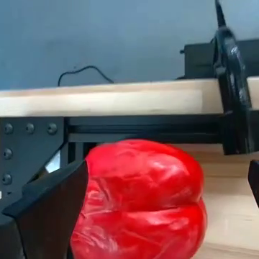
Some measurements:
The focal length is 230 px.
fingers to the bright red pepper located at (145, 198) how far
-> 0.7 inches.
